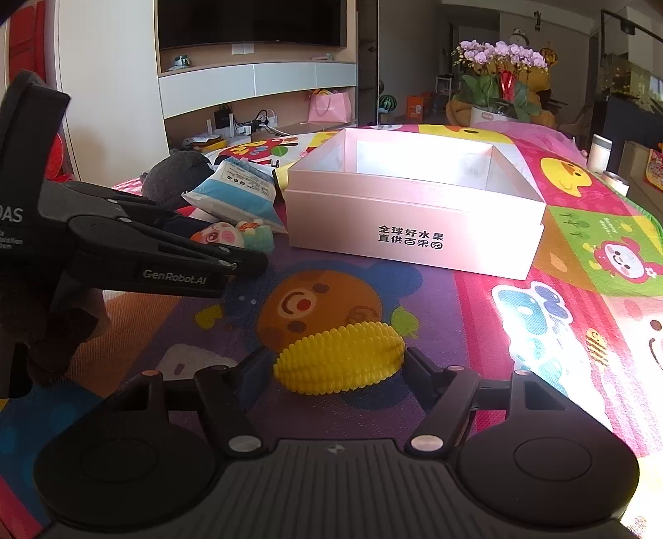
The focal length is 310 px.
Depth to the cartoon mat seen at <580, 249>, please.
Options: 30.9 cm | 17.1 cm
30.9 cm
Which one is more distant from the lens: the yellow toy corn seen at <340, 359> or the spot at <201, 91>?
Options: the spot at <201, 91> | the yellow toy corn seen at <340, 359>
the spot at <201, 91>
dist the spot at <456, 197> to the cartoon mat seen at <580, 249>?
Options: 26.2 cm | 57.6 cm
26.2 cm
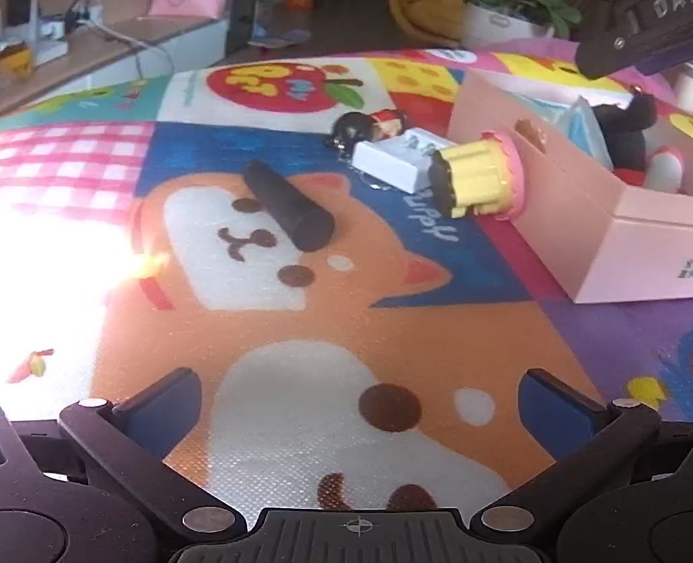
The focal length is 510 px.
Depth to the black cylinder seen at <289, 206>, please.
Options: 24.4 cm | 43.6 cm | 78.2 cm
24.4 cm
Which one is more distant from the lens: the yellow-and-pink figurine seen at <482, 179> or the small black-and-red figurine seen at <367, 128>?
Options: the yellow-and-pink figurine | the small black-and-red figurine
the small black-and-red figurine
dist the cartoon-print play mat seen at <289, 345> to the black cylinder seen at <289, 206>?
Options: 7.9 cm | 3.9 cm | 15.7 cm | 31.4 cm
7.9 cm
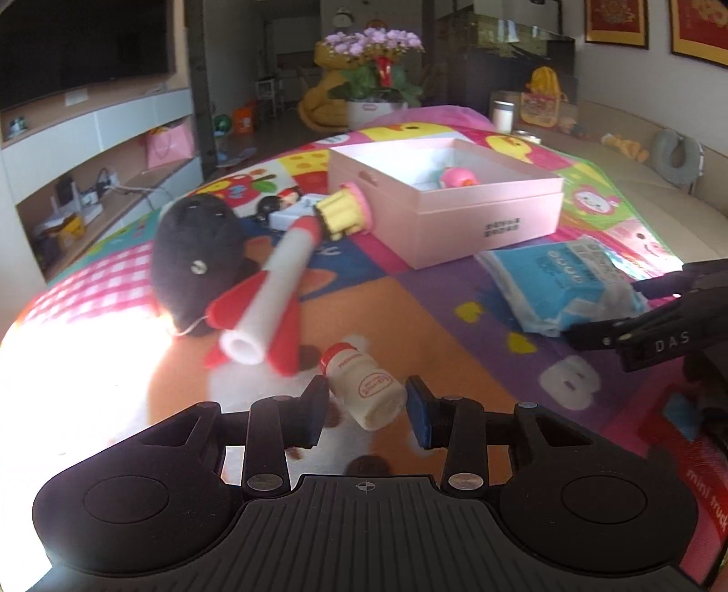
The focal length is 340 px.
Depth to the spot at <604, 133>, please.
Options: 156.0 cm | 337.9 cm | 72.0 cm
156.0 cm
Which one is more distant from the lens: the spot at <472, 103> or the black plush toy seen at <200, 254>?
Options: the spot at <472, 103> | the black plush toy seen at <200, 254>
the spot at <472, 103>
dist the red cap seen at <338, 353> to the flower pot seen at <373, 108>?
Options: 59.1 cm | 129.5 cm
129.5 cm
